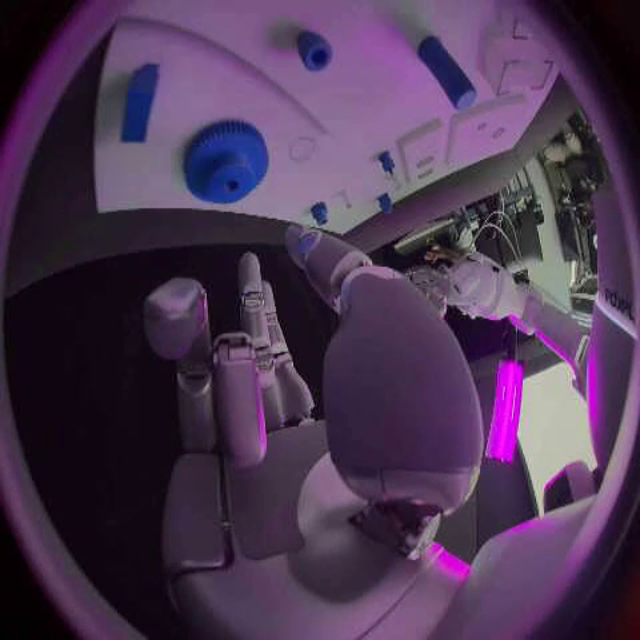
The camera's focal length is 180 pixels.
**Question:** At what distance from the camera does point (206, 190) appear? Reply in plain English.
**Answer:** Maybe 10.1 cm.

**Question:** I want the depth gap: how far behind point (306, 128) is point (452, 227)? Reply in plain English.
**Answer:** by 118.5 cm

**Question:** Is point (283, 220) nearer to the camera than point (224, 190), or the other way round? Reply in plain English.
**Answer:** Pretty sure it's point (224, 190).

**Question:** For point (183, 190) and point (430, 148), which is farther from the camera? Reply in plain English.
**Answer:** Looks like point (430, 148).

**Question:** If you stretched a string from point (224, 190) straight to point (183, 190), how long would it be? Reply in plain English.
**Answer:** approx 4.0 cm

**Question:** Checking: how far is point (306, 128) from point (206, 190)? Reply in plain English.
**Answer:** 8.3 cm

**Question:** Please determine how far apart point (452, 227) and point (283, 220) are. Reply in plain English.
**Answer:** ~179.1 cm

